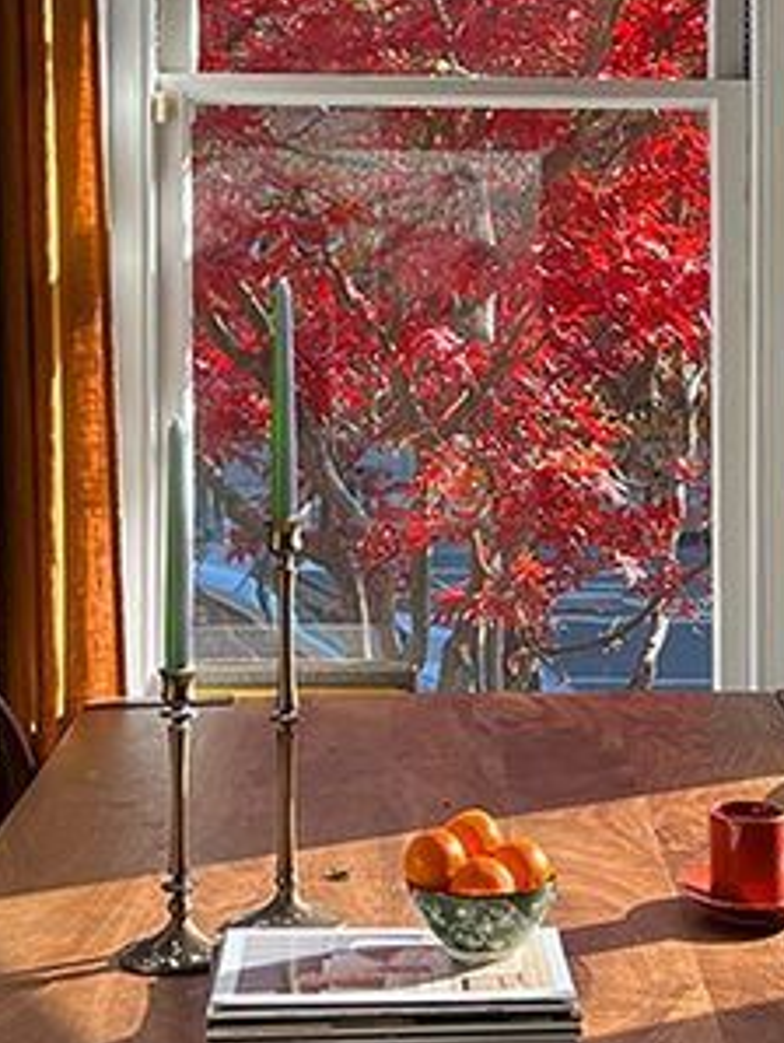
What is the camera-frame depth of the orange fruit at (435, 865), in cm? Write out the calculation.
Edges: (435, 828), (435, 893)
True size across the view: about 5.0 cm
Apparent size = 893 - 828 = 65 px
Focal length: about 2400 px
Depth = focal length * true size / apparent size = 2400 * 5.0 / 65 = 184.6 cm
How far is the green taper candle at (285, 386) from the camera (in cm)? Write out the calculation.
Edges: (285, 279), (285, 524)
True size across the view: about 18.7 cm
Apparent size = 524 - 279 = 245 px
Depth = focal length * true size / apparent size = 2400 * 18.7 / 245 = 183.2 cm
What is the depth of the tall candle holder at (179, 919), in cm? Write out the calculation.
Edges: (192, 670), (145, 977)
True size across the view: about 24.6 cm
Apparent size = sqrt((192 - 145)^2 + (977 - 670)^2) = 311 px
Depth = focal length * true size / apparent size = 2400 * 24.6 / 311 = 189.8 cm
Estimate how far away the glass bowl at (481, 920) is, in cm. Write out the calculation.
Edges: (411, 901), (551, 898)
True size across the view: about 10.5 cm
Apparent size = sqrt((551 - 411)^2 + (901 - 898)^2) = 140 px
Depth = focal length * true size / apparent size = 2400 * 10.5 / 140 = 180.0 cm
